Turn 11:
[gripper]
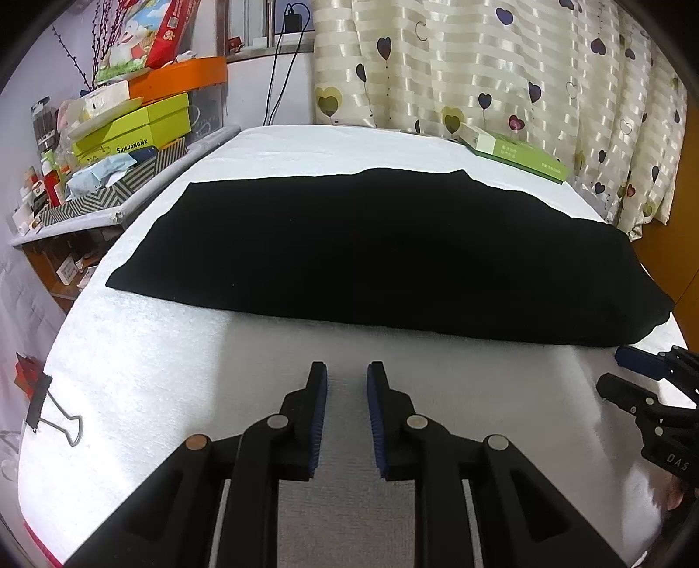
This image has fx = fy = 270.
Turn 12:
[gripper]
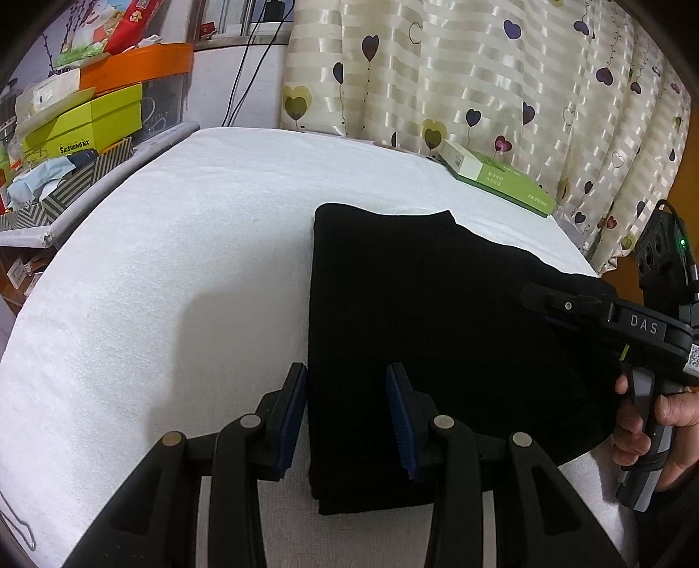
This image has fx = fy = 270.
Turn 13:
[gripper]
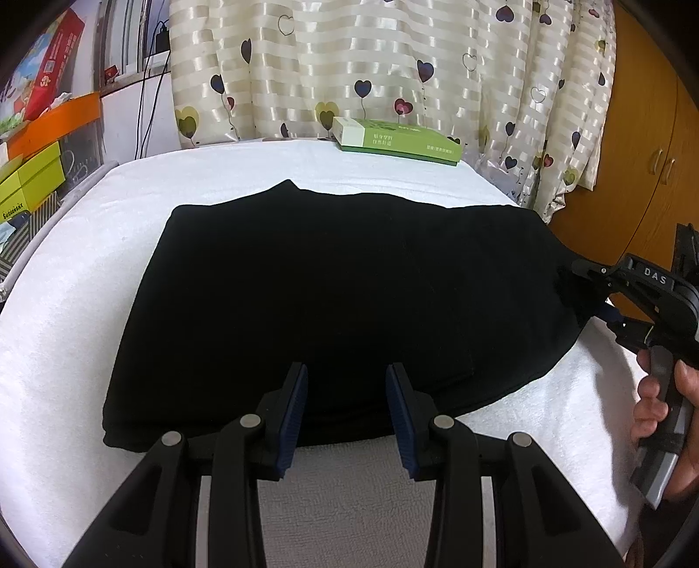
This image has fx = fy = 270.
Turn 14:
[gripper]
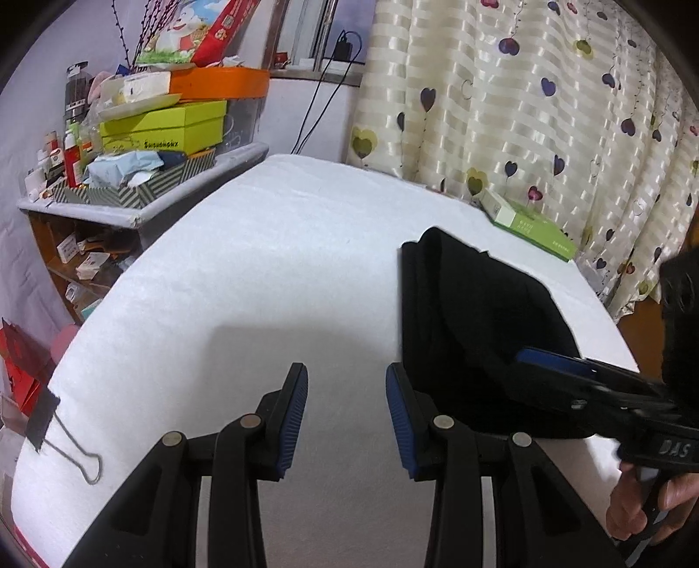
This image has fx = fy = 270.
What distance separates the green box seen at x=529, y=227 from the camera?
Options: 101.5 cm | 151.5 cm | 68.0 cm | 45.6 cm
45.6 cm
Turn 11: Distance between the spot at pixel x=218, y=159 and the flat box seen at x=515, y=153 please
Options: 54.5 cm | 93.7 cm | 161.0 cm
54.5 cm
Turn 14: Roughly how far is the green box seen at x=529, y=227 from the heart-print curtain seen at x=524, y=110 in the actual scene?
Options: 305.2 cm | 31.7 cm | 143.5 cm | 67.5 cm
31.7 cm
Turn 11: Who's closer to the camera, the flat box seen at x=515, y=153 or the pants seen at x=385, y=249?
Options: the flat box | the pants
the pants
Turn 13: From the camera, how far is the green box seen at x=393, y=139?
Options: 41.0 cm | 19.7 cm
41.0 cm
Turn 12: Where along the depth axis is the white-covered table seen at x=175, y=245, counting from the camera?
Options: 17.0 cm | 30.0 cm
17.0 cm
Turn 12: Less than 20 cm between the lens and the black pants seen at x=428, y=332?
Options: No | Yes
Yes
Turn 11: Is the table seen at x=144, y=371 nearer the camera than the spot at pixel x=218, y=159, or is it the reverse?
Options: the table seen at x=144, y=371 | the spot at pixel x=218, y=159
the table seen at x=144, y=371
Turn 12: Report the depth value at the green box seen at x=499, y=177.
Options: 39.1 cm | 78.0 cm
39.1 cm
